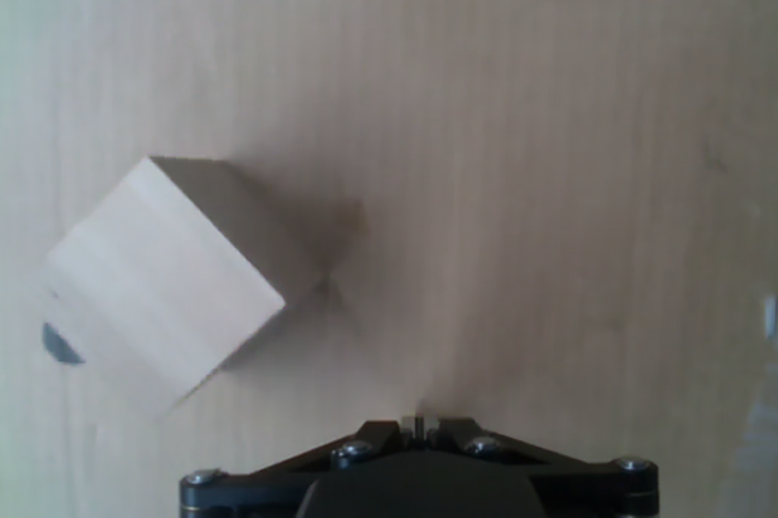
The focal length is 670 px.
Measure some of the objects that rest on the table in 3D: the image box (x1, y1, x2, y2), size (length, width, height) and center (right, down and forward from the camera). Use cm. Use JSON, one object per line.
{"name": "wooden block", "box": [42, 158, 323, 412], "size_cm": [6.1, 5.9, 6.1], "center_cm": [-6.7, 0.6, 23.6]}

